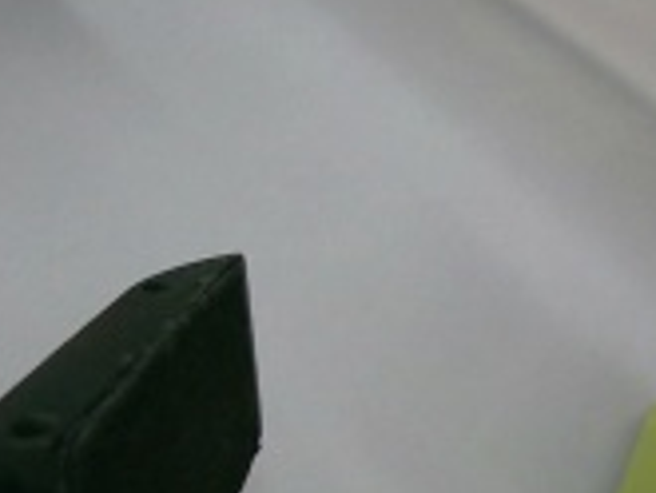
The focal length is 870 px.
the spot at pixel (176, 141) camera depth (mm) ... 203
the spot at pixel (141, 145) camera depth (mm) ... 205
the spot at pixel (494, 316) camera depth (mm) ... 160
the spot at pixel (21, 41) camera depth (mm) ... 234
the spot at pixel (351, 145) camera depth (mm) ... 191
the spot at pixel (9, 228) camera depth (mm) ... 201
